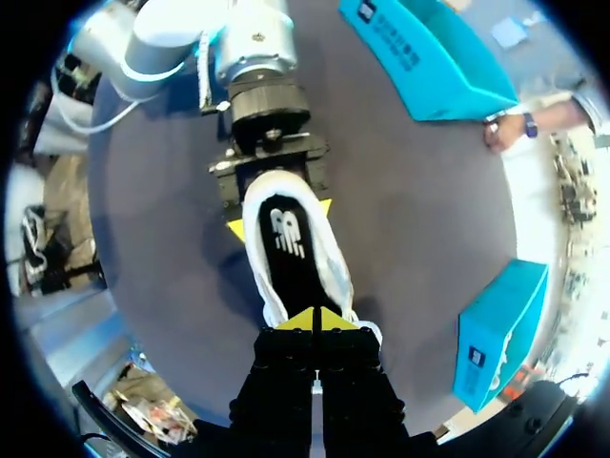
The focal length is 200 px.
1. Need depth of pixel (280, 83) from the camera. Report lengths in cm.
12.2 centimeters
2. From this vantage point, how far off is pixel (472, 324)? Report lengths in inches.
11.7 inches
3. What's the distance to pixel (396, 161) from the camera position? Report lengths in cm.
28.8 centimeters
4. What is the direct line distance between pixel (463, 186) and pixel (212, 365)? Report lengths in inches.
22.7 inches
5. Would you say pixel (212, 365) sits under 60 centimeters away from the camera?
yes
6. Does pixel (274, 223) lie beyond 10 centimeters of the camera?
yes
